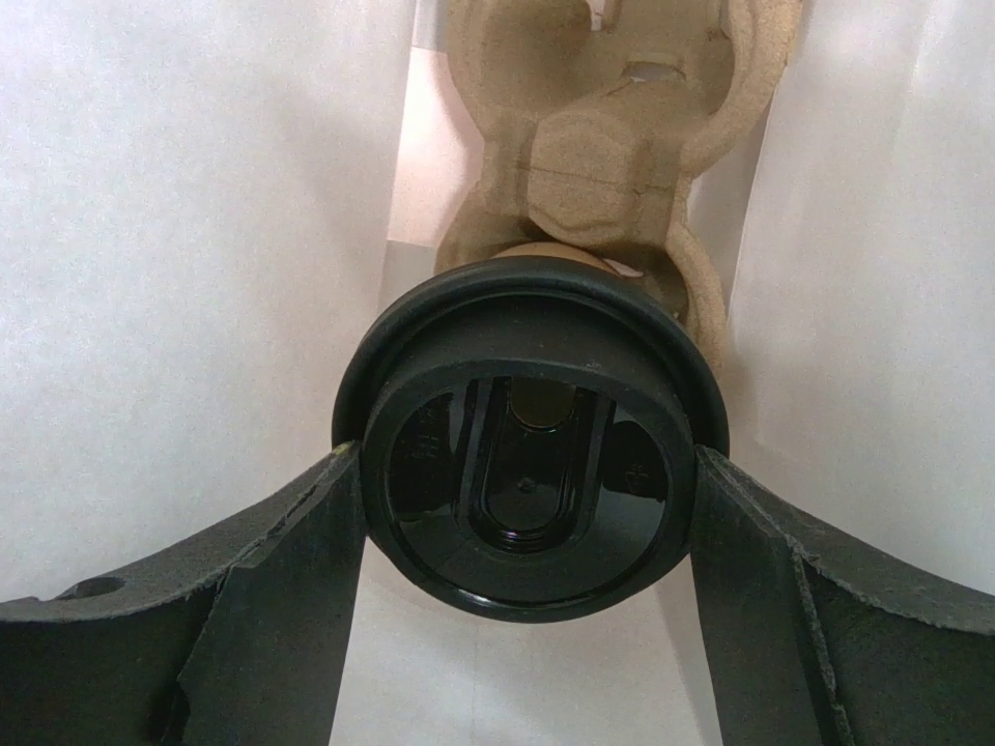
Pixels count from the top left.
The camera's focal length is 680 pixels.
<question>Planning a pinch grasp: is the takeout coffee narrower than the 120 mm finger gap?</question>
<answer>yes</answer>
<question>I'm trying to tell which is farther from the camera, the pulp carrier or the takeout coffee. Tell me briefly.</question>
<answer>The pulp carrier is further.</answer>
